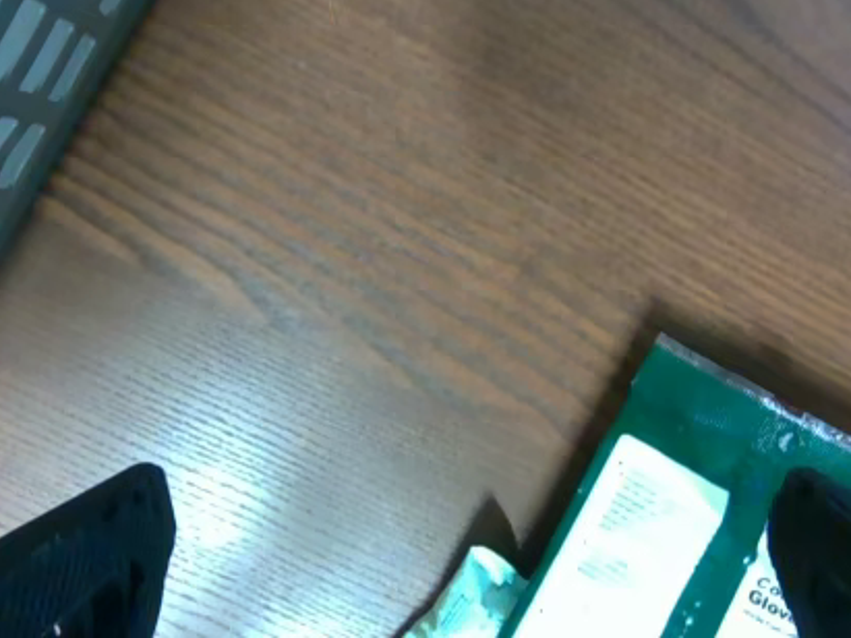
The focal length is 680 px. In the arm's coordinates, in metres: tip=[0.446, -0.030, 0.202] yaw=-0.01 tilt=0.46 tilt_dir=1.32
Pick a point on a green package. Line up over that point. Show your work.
Green package: pixel (657, 568)
Spot straight below the gripper: (408, 335)
Gap right in the image ~ 0.102 m
Gap up in the image ~ -0.092 m
Image right, in the arm's axes = (cos(yaw), sin(yaw)) = (cos(-0.01), sin(-0.01)) = (1.000, -0.010)
Image up, in the arm's axes = (-sin(yaw), cos(yaw)) = (0.010, 1.000)
Move = gap right * image right + gap up * image up = 0.102 * (1.000, -0.010) + (-0.092) * (0.010, 1.000) = (0.101, -0.093) m
Target = tip + move = (0.446, -0.030) + (0.101, -0.093) = (0.547, -0.123) m
Length of the move = sqrt(0.101**2 + (-0.093)**2) = 0.137 m
Lined up already (within 0.02 m)? 0.137 >= 0.02, so no
